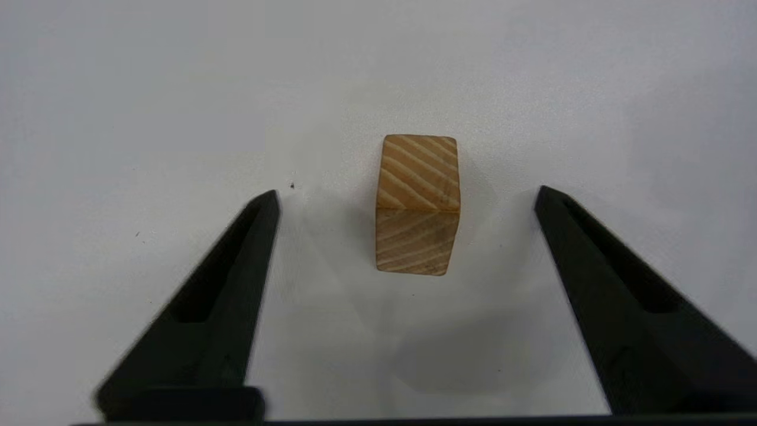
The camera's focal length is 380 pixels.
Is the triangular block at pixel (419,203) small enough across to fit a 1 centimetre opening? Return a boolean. False
